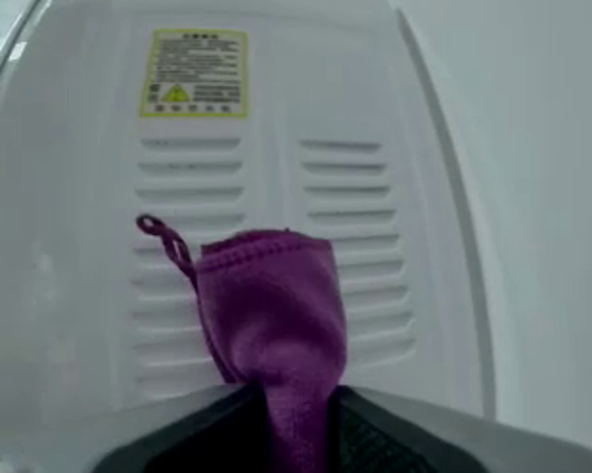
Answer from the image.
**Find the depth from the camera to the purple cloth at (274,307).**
About 10.5 centimetres.

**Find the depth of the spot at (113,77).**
About 13.7 centimetres.

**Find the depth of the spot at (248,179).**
About 14.2 centimetres.

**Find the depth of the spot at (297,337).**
About 10.4 centimetres.

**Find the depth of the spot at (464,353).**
About 14.7 centimetres.

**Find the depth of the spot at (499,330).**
About 15.1 centimetres.

